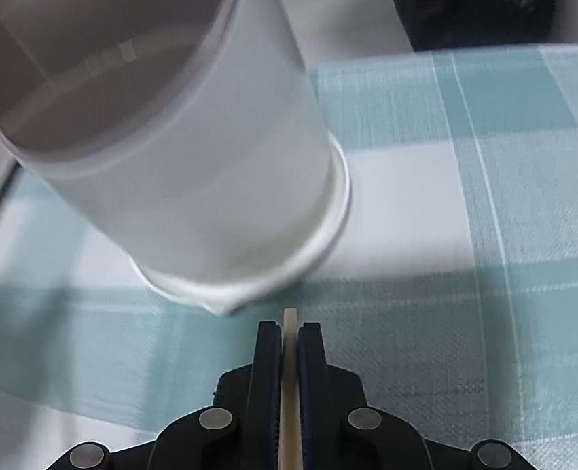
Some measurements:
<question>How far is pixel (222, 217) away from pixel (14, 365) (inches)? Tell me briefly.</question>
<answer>approx 6.9 in</answer>
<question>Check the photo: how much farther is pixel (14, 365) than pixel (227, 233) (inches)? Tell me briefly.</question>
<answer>Around 2.3 in, I think.</answer>
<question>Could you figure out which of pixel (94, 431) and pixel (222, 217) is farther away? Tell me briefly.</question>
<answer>Looks like pixel (94, 431).</answer>
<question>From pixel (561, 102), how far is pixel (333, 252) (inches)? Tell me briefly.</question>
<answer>6.2 in</answer>
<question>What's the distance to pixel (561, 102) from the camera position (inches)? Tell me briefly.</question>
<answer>Approximately 7.6 in.</answer>
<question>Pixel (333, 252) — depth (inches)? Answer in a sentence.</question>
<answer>It's 7.3 in away.</answer>
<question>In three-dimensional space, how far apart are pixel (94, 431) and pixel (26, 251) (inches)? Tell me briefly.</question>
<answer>About 5.8 in.</answer>
